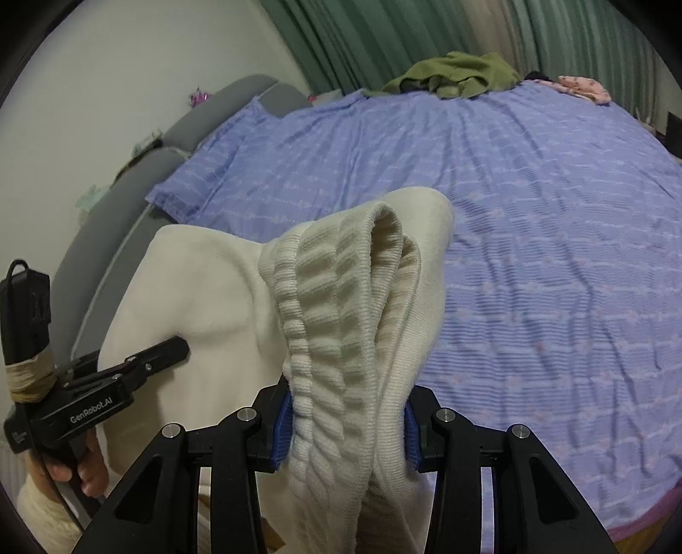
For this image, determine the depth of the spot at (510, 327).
Approximately 0.340 m
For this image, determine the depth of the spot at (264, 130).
Approximately 0.829 m
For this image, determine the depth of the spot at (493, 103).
Approximately 0.662 m
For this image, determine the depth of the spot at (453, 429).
Approximately 0.066 m
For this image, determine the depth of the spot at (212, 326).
Approximately 0.183 m
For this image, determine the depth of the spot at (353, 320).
Approximately 0.074 m
